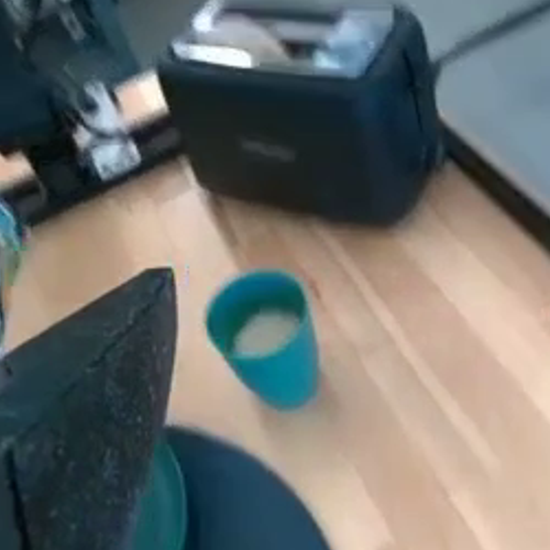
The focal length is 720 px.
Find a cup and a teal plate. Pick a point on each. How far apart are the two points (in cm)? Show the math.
Cup: at (273, 355), depth ≈ 50.2 cm
Teal plate: at (159, 526), depth ≈ 52.3 cm
Offset in the image plane ≈ 15.7 cm
Depth offset = 52.3 − 50.2 = 2.1 cm
Distance = √(offset in the image plane² + depth offset²) = √(15.7² + 2.1²) = 15.8 cm
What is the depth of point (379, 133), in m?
0.602
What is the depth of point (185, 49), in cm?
65.9
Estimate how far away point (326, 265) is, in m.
0.677
